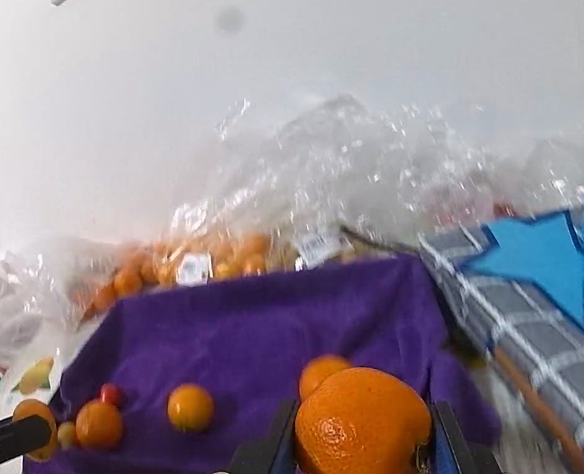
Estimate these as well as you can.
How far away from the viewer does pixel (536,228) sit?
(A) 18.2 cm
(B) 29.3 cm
(B)
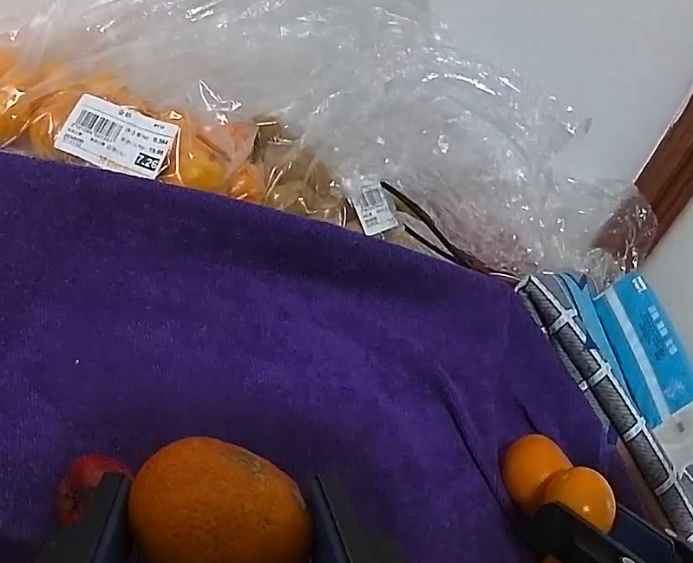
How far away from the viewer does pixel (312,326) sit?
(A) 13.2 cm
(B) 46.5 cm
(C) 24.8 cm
(C)
